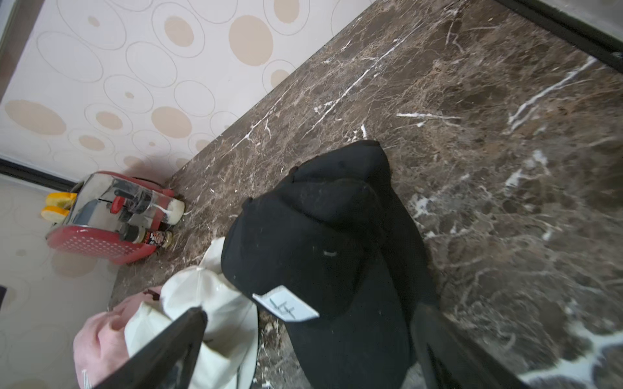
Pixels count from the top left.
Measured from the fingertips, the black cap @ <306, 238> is 80 millimetres away.
